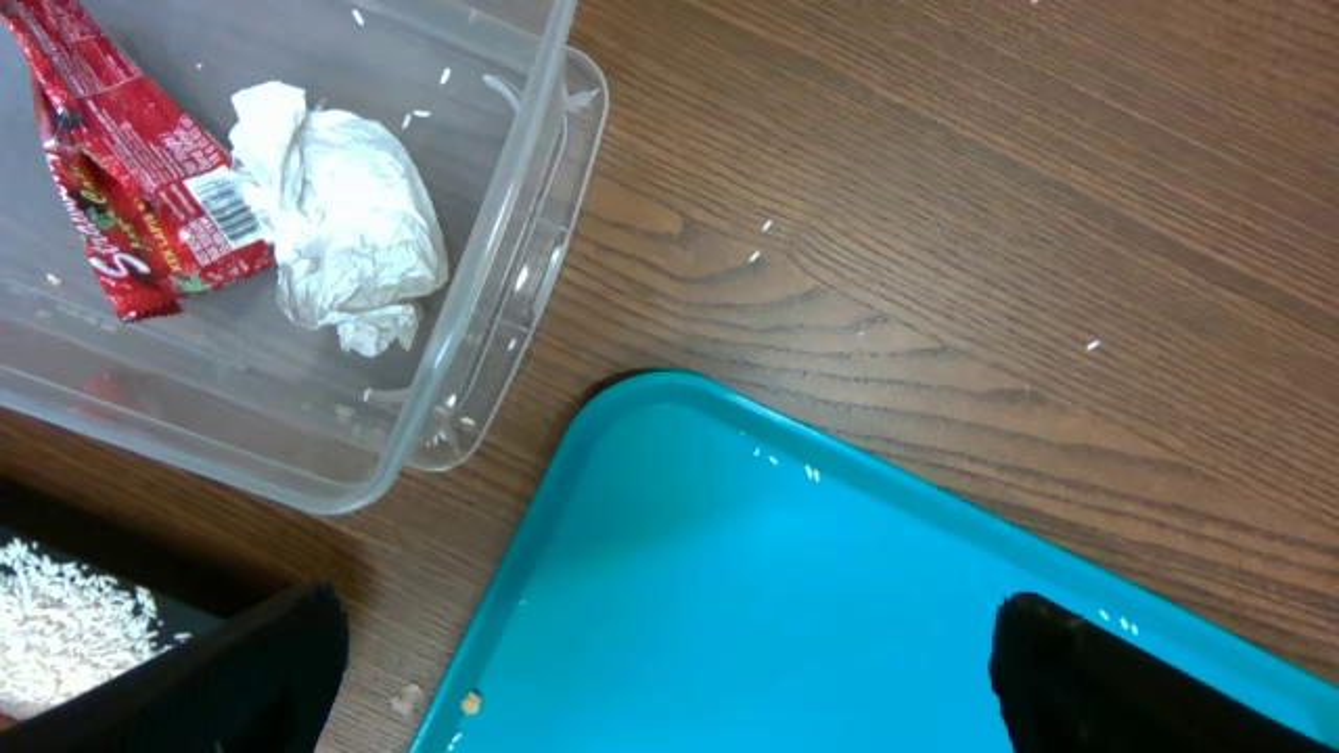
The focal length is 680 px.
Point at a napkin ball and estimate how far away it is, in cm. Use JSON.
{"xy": [344, 220], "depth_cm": 25.2}
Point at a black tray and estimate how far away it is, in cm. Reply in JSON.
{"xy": [84, 607], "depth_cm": 29.0}
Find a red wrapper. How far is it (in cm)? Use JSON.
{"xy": [126, 189], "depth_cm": 23.2}
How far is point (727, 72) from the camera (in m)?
0.30
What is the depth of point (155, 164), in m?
0.24
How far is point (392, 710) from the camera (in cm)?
30.6
